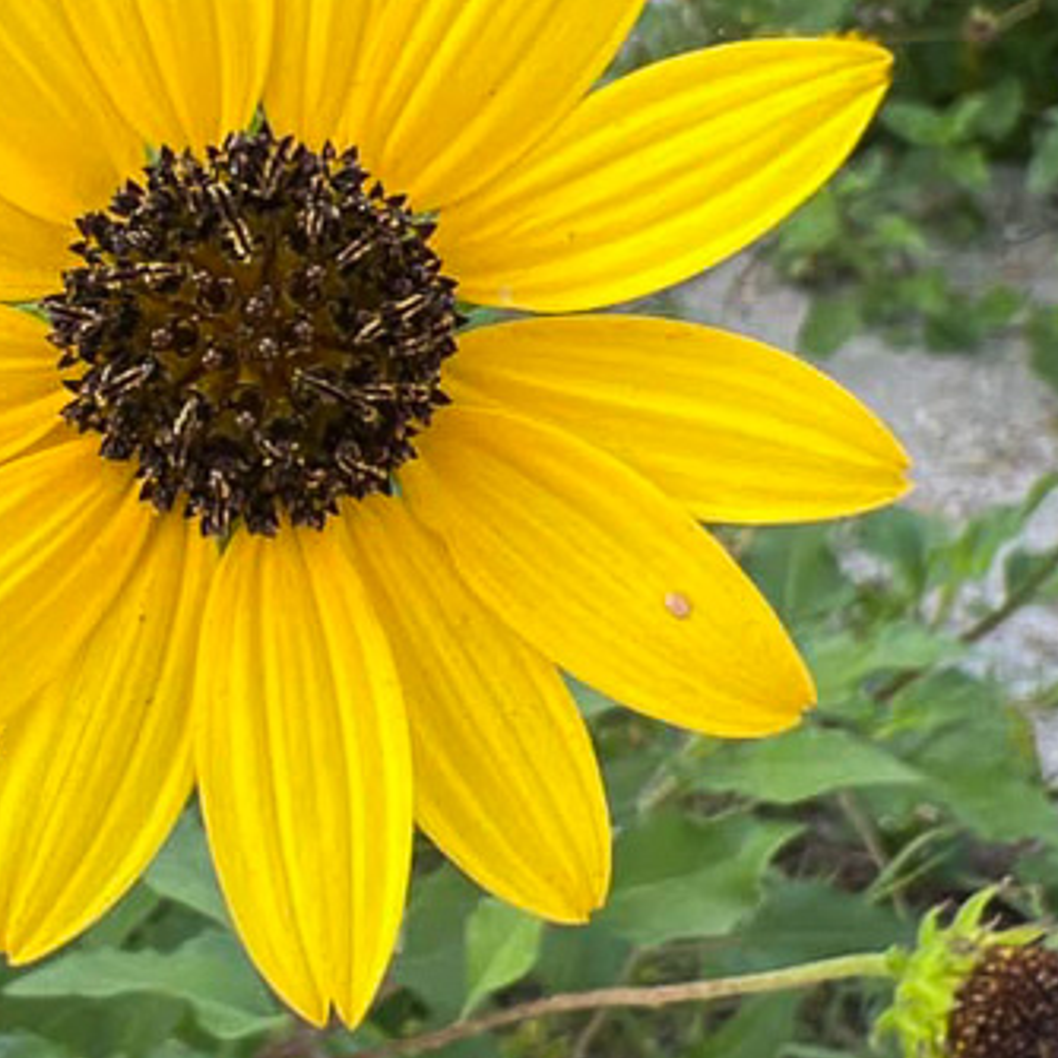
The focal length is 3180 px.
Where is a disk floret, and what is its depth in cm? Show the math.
Pixel: (254, 331)
Edges: (74, 267), (445, 400)
Size in pixels = √((445 - 74)² + (400 - 267)²) = 394 px
Actual size ≈ 2.2 cm
Depth = focal length × actual size / size in pixels = 3180 × 2.2 / 394 = 17.8 cm
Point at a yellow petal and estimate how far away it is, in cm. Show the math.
Pixel: (305, 771)
Edges: (280, 536), (324, 1018)
Size in pixels = √((324 - 280)² + (1018 - 536)²) = 484 px
Actual size ≈ 2.6 cm
Depth = focal length × actual size / size in pixels = 3180 × 2.6 / 484 = 17.1 cm
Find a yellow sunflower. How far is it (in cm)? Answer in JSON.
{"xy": [251, 343], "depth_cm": 17.5}
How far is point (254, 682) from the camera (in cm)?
17.2
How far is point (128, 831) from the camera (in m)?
0.17
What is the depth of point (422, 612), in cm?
17.5
